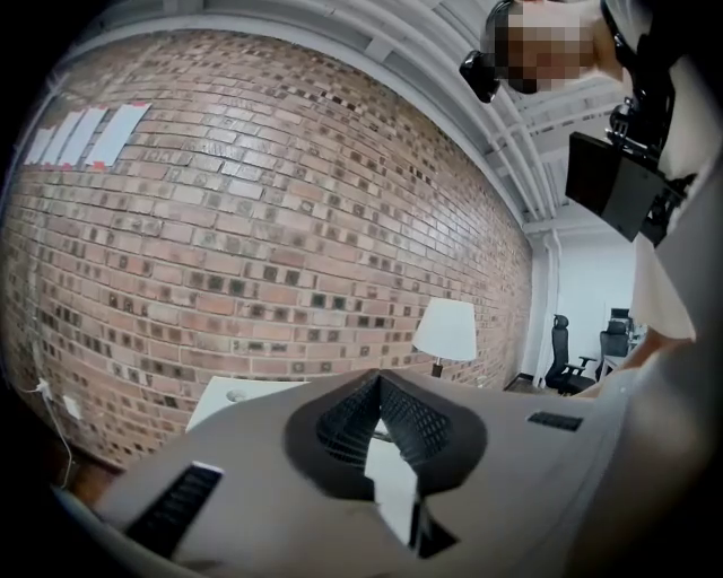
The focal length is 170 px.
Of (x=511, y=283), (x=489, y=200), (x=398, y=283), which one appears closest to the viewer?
(x=398, y=283)

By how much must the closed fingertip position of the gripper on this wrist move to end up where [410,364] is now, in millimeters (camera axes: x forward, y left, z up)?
(660, -195, -335)

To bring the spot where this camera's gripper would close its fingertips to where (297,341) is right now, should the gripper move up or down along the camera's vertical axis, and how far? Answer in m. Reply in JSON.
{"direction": "down", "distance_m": 0.134}

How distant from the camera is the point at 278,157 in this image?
0.46 meters

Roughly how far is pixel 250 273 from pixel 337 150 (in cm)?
55.6

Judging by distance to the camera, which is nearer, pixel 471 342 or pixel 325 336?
pixel 471 342

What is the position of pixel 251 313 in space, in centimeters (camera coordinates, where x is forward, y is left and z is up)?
(44.8, 35.1, -8.7)

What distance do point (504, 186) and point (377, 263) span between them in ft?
6.66

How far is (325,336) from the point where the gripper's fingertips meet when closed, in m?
0.50

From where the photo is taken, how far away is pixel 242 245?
16.90 inches

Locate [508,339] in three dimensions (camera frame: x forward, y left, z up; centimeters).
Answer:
(154.3, -156.6, -61.8)

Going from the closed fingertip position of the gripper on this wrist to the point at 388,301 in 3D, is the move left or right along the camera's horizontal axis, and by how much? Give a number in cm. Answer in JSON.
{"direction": "right", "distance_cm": 7.1}

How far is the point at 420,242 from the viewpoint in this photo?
30.92 inches

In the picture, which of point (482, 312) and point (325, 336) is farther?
point (482, 312)

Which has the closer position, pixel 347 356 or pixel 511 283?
pixel 347 356

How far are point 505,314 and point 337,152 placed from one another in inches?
75.02

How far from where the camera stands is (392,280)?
70.5 cm

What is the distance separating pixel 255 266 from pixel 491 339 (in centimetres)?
169.8

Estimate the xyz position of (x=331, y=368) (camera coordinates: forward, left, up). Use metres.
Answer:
(0.575, 0.135, -0.308)

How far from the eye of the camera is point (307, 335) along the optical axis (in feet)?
1.76

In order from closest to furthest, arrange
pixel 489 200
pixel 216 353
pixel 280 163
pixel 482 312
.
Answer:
1. pixel 216 353
2. pixel 280 163
3. pixel 482 312
4. pixel 489 200

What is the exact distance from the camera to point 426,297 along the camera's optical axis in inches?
31.86

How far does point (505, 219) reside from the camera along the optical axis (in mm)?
1448

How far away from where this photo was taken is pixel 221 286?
1.326 ft

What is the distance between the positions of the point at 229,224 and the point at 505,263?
2.01 meters

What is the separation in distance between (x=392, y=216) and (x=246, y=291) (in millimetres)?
617

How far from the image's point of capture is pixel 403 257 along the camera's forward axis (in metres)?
0.73
